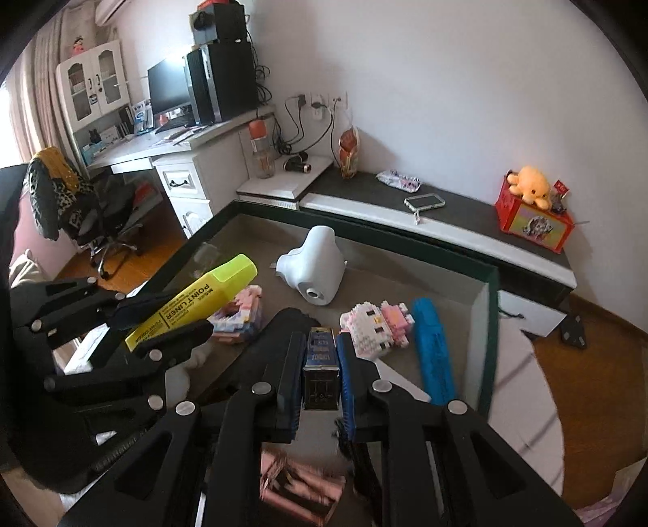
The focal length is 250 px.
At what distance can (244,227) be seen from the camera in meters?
0.273

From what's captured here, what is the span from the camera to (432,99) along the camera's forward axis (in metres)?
0.707

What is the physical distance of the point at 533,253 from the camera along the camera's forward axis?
674 mm

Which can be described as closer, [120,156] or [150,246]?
[120,156]

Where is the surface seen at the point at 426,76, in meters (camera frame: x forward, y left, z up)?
(0.649, -0.407, 0.760)

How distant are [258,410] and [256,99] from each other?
1.224m

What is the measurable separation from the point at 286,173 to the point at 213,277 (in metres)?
0.977

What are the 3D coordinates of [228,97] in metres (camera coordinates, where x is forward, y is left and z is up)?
(0.767, 0.365, 0.726)

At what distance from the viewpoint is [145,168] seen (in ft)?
2.792

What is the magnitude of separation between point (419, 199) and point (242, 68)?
932 millimetres

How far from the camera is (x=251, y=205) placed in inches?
10.00

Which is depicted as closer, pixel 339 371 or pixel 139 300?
pixel 339 371

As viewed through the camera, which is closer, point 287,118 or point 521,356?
point 521,356

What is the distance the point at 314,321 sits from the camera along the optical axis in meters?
0.203

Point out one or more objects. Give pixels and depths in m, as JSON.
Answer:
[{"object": "blue highlighter", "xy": [433, 353], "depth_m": 0.171}, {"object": "small dark blue rectangular box", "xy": [321, 365], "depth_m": 0.095}]

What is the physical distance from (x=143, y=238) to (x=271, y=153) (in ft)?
4.271

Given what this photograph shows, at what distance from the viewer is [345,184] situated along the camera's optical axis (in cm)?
99.3

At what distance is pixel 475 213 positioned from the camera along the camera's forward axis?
83.5 cm
